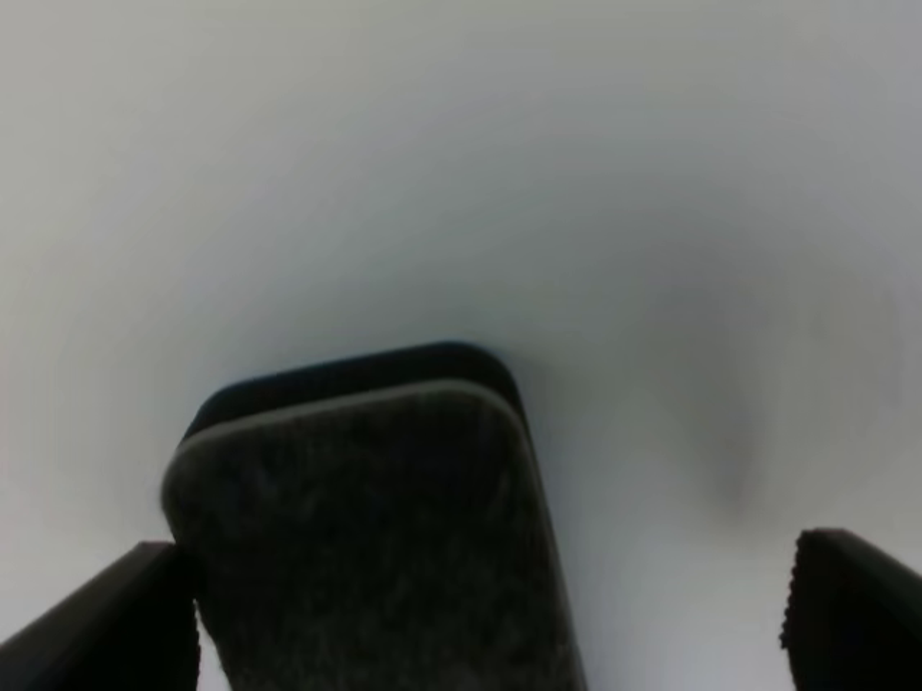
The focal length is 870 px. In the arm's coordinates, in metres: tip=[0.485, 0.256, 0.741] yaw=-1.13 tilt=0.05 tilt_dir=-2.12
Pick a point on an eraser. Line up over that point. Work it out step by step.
Eraser: pixel (362, 534)
Spot straight below the gripper: (493, 563)
Offset right in the image ~ -0.018 m
Offset up in the image ~ 0.005 m
Image right, in the arm's axes = (cos(yaw), sin(yaw)) = (cos(-1.13), sin(-1.13)) = (0.427, -0.904)
Image up, in the arm's axes = (-sin(yaw), cos(yaw)) = (0.904, 0.427)
Move = offset right * image right + offset up * image up = -0.018 * (0.427, -0.904) + 0.005 * (0.904, 0.427) = (-0.003, 0.018) m
Goal = tip + move = (0.485, 0.256) + (-0.003, 0.018) = (0.482, 0.274) m
Distance to move = sqrt((-0.003)**2 + 0.018**2) = 0.018 m
Lined up already (within 0.02 m)? 0.018 < 0.02, so yes
